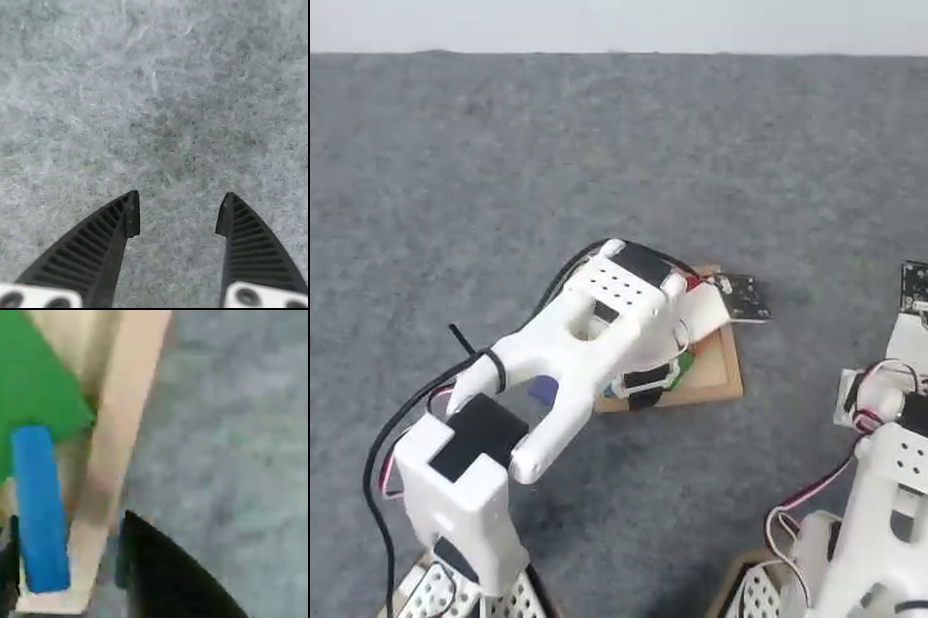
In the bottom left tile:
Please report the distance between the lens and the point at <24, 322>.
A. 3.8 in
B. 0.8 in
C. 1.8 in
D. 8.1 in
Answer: A
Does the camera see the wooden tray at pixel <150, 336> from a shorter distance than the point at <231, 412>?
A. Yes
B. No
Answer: A
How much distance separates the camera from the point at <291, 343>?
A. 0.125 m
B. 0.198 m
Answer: A
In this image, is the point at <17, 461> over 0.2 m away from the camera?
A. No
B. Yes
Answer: A
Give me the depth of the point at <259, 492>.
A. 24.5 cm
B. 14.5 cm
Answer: B
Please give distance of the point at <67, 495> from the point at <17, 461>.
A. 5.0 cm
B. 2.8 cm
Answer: B
